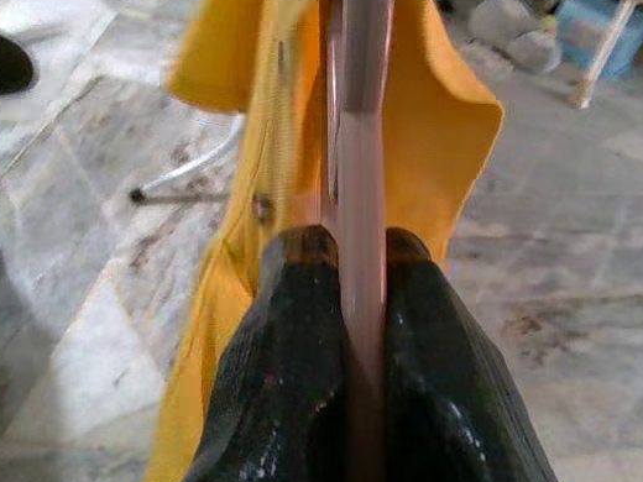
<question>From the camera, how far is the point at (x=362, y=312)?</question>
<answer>Roughly 6.6 cm.</answer>
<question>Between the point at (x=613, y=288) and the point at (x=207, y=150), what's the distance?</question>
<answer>Roughly 97.2 cm.</answer>
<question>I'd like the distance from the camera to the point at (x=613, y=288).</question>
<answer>Roughly 112.1 cm.</answer>
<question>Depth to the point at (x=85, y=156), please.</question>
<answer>Roughly 110.5 cm.</answer>
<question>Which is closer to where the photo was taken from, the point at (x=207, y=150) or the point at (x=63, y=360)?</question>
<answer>The point at (x=63, y=360).</answer>
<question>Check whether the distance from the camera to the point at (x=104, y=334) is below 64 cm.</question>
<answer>Nope.</answer>
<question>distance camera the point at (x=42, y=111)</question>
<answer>Roughly 117.2 cm.</answer>
